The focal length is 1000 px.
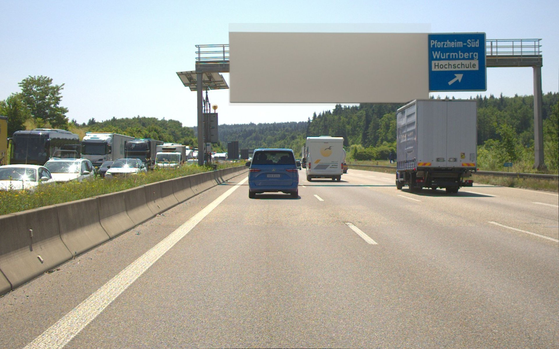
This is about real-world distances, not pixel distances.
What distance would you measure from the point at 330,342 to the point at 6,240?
4818 mm

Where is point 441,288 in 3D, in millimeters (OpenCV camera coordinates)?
(1845, 1320, 11218)

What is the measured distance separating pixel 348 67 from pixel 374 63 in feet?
5.10

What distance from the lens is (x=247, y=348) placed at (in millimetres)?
7858

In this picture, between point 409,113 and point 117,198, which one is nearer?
point 117,198

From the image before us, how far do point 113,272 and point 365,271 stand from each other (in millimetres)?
3266

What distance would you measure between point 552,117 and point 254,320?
2132 inches

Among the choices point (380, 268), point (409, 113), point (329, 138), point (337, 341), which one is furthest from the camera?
point (329, 138)

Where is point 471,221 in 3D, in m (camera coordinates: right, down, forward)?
(4.45, 1.16, 22.88)

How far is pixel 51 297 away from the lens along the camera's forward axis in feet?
34.8

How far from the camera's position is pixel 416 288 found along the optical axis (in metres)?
11.3

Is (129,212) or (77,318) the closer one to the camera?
(77,318)

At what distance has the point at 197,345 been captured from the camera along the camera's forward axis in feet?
25.9

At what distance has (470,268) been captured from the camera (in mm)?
13290

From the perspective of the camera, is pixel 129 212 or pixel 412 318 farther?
pixel 129 212

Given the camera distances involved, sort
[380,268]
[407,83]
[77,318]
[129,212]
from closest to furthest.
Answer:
[77,318] < [380,268] < [129,212] < [407,83]

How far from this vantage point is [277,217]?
23.8 meters

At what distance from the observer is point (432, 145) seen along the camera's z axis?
40581 mm

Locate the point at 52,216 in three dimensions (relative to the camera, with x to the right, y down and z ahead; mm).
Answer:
(-3093, 622, 13700)

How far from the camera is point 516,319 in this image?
30.3 feet

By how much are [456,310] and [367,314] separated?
0.92 m

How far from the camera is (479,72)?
2355 inches

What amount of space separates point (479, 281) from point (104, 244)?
709cm
